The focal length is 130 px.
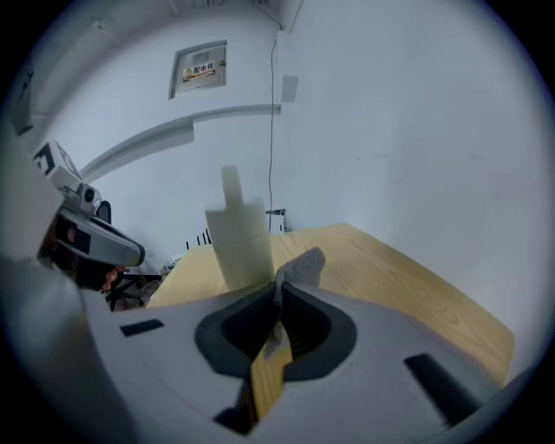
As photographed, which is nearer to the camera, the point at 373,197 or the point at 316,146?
the point at 373,197

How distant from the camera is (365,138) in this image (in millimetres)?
325

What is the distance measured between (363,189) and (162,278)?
1.541 metres

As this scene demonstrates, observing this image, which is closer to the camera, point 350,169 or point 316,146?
point 350,169

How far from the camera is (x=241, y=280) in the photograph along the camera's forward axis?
0.121 m

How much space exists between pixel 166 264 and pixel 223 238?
126.7 centimetres

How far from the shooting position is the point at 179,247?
3.599ft

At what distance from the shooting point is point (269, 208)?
1052 mm

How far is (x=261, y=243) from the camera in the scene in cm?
11.9

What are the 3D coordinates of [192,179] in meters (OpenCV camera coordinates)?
(-0.722, -0.328, 0.954)

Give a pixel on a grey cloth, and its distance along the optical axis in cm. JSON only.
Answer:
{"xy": [298, 265], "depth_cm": 11.9}

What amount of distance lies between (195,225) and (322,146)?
3.802 ft

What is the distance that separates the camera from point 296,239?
41.5 cm

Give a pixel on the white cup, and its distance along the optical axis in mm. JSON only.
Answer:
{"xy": [239, 239], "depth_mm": 106}

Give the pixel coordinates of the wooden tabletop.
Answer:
(408, 285)

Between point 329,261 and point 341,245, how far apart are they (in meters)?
0.084

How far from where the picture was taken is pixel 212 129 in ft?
2.614

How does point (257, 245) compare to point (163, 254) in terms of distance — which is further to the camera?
point (163, 254)

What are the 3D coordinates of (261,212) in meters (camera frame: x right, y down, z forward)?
(-0.015, -0.006, 0.118)

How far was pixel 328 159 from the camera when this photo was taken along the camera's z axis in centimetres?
55.6
